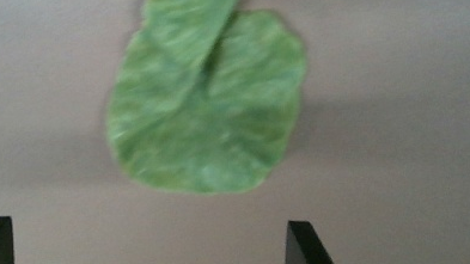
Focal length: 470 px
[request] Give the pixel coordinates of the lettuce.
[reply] (x=206, y=100)
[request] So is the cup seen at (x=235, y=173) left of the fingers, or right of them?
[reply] I don't see the cup anywhere in the frame.
